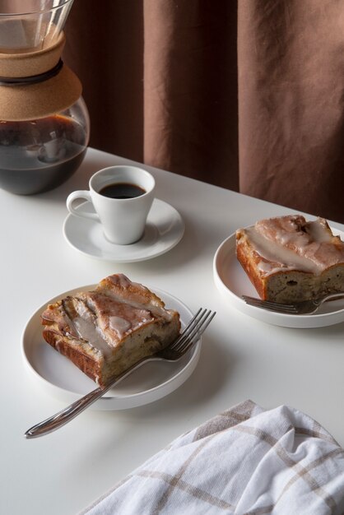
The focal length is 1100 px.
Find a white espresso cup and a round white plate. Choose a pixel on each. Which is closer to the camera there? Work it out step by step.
White espresso cup: pixel (118, 201), depth ~ 100.1 cm
Round white plate: pixel (81, 383), depth ~ 85.4 cm
Compare the depths: 85.4 < 100.1
Closer to the camera: round white plate
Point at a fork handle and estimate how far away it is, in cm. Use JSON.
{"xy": [75, 407], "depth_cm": 81.3}
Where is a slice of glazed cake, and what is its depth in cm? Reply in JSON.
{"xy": [110, 327], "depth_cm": 85.8}
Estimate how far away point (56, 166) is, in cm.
109.0
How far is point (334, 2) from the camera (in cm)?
113.6
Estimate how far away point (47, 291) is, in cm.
97.6
